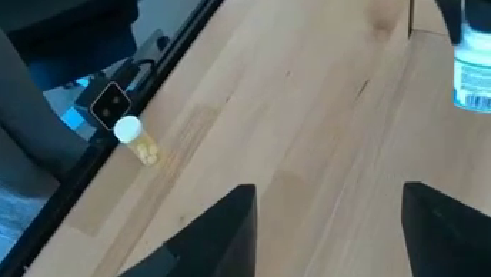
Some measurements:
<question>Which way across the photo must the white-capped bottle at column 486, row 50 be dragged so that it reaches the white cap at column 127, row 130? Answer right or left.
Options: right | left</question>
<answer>left</answer>
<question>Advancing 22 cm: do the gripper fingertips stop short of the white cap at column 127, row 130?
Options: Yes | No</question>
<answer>Yes</answer>
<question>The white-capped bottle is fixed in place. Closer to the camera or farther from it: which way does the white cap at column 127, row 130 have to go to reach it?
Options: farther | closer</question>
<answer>closer</answer>
